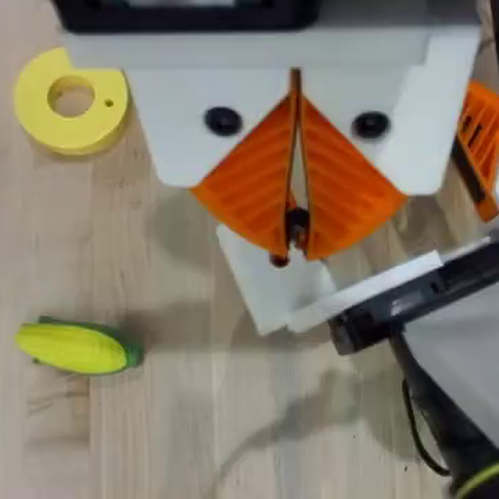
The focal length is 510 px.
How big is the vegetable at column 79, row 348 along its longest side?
3.6 inches
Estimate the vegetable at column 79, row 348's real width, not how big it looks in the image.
1.4 inches
